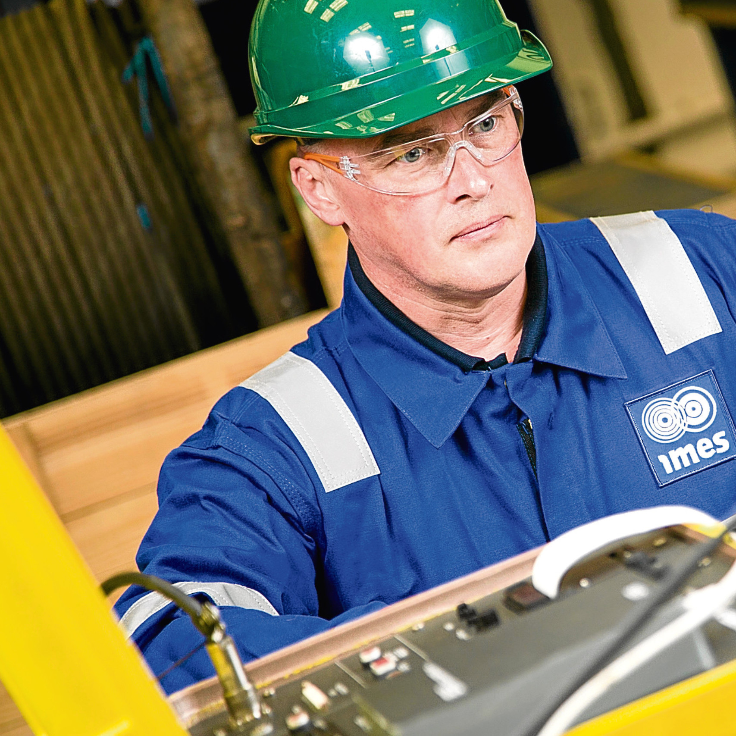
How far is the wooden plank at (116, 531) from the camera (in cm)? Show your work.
Endpoints: (66, 528), (157, 496)
Actual span ≈ 9.2 cm
Span in pixels = √((157 − 66)² + (528 − 496)²) = 96 px
Focal length ≈ 2790 px
Distance from the camera = focal length × actual span / span in pixels = 2790 × 9.2 / 96 = 267.4 cm
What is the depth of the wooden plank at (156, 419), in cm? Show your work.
Endpoints: (2, 423), (327, 310)
Actual span ≈ 32.7 cm
Span in pixels = √((327 − 2)² + (423 − 310)²) = 344 px
Distance from the camera = focal length × actual span / span in pixels = 2790 × 32.7 / 344 = 265.2 cm
